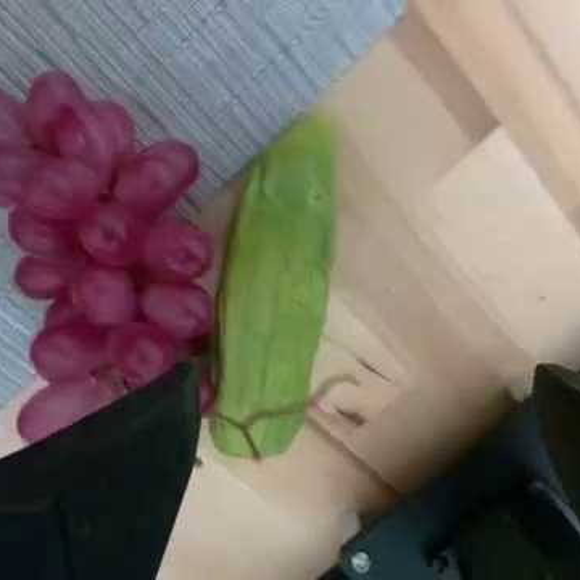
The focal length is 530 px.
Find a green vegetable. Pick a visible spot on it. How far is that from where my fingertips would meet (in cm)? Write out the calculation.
Where the fingertips would meet: pixel (377, 383), depth ≈ 10.9 cm
Green vegetable: pixel (277, 265), depth ≈ 17.0 cm
Forward = object depth - fingertip depth = 17.0 - 10.9 = 6.1 cm
Right of the fingertips ≈ -2.6 cm
Down from the fingertips ≈ -2.8 cm
Total distance = √(forward² + right² + down²) = √(6.1² + (-2.6)² + (-2.8)²) = 7.2 cm
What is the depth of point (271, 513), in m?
0.251
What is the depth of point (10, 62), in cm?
17.4
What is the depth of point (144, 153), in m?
0.160
